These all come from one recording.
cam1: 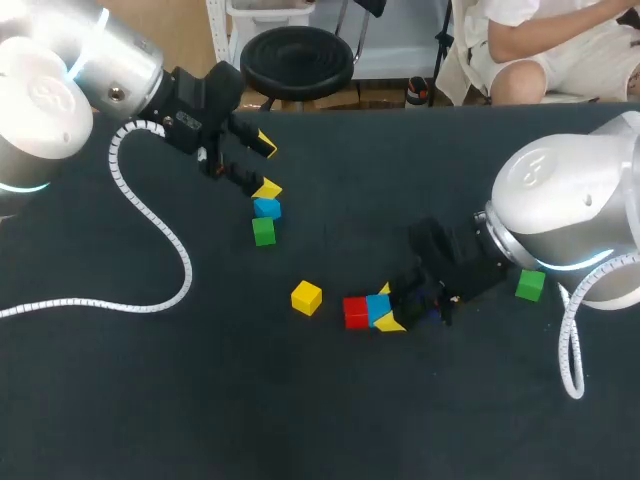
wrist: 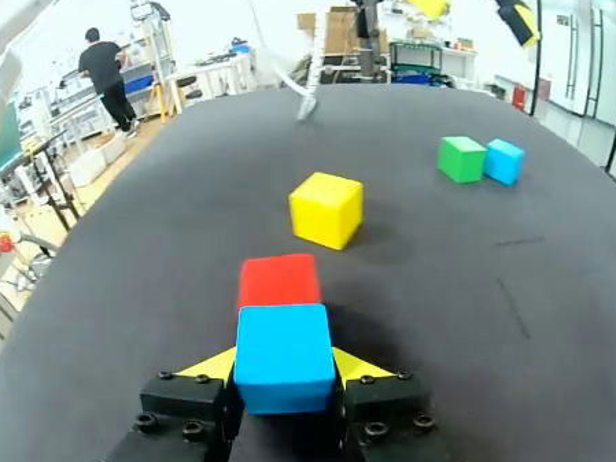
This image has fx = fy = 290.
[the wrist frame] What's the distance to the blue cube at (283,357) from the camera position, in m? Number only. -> 0.080
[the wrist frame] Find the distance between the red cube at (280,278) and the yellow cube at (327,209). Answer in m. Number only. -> 0.056
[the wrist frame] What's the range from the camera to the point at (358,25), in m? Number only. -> 1.951
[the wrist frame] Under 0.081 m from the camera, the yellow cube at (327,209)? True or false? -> false
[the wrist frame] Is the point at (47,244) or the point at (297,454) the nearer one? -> point at (297,454)
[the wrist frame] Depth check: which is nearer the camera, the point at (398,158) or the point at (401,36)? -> point at (398,158)
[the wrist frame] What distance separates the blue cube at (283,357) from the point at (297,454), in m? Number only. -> 0.044
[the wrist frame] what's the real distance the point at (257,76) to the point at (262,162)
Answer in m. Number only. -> 3.968
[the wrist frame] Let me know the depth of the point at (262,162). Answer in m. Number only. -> 0.265
